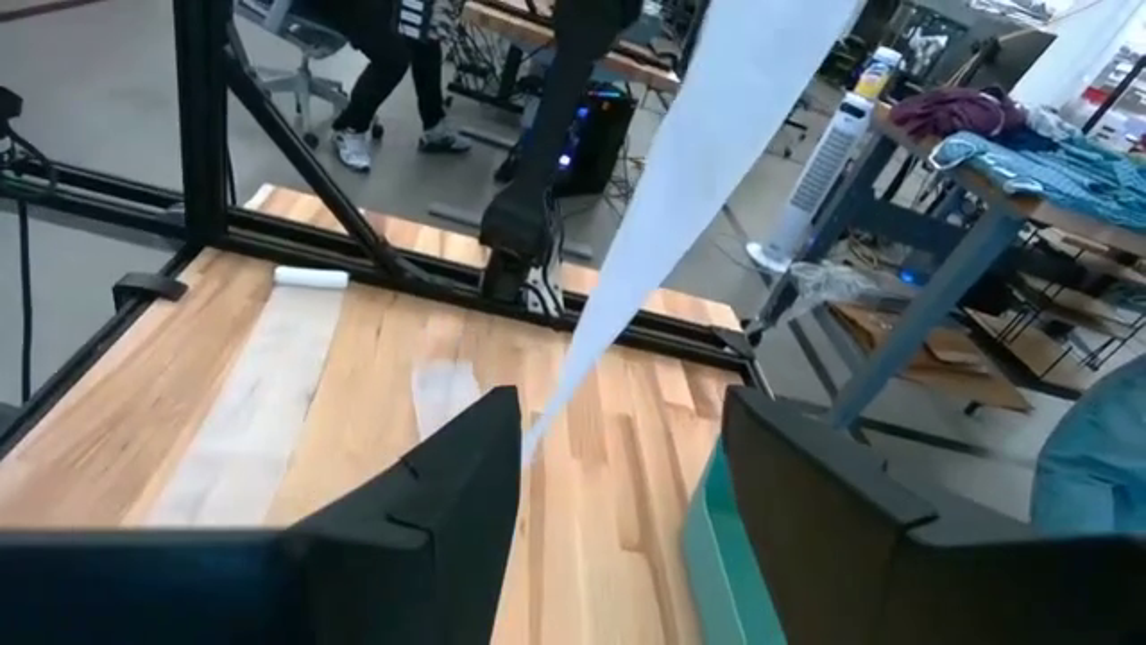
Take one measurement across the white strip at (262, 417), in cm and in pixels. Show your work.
Real size ≈ 8.2 cm
Opposite edges: (221, 394), (296, 436)
Size in the image = √((296 - 221)² + (436 - 394)²) = 86 px
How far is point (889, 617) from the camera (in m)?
0.061
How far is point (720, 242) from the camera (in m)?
3.022
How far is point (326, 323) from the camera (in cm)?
64.7
